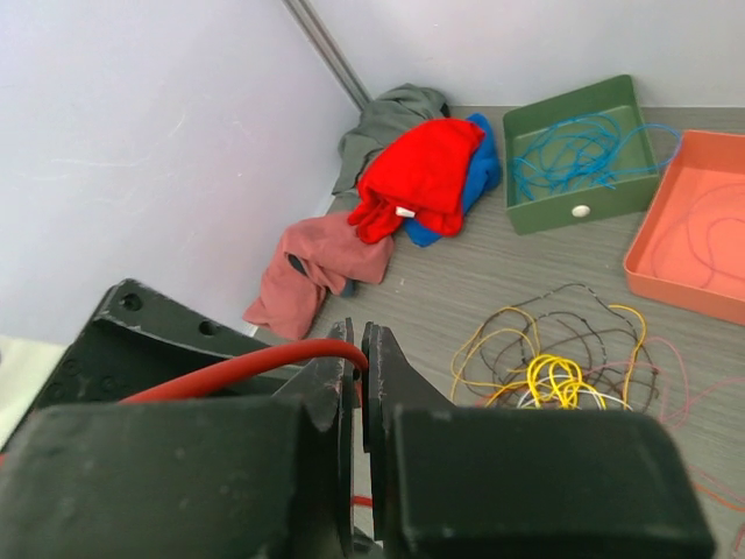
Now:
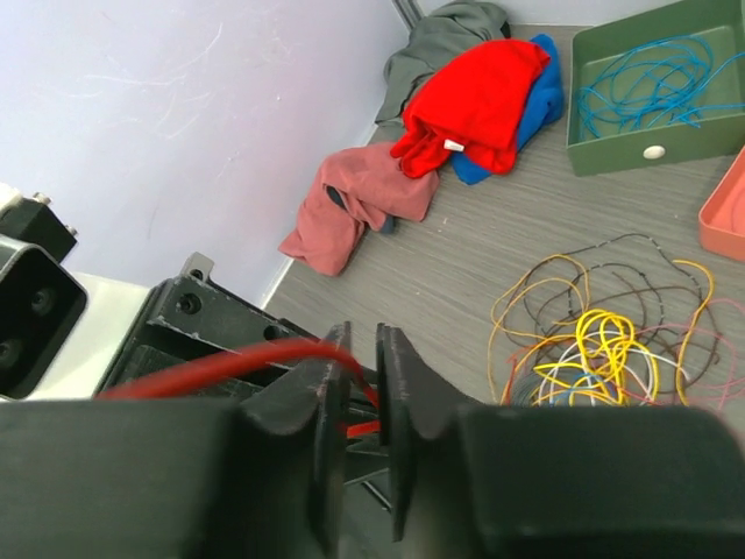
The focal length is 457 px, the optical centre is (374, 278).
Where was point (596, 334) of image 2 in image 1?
[547, 379]
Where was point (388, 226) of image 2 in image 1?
[348, 290]
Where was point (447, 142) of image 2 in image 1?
[399, 209]
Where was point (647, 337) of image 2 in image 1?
[594, 378]
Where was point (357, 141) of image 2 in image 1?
[316, 212]
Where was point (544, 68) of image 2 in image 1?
[480, 142]
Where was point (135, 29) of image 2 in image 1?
[103, 117]
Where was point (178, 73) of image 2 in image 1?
[143, 155]
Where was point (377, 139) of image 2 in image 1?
[335, 208]
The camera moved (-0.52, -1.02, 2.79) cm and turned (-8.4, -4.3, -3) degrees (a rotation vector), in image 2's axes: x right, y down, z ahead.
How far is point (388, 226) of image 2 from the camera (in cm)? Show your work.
Same point in image 1: (348, 290)
Lens distortion: small
Without the rotation = (348, 290) rotated by (8.4, 4.3, 3) degrees = (383, 222)
Disparity in x = 383 - 388 = -5 px, too small to triangulate
Depth by eye ~ 71.3 cm
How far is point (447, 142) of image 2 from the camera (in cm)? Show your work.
Same point in image 1: (399, 209)
Lens distortion: small
Without the rotation = (399, 209) rotated by (8.4, 4.3, 3) degrees = (441, 140)
Disparity in x = 441 - 447 = -6 px, too small to triangulate
Depth by eye ~ 64.5 cm
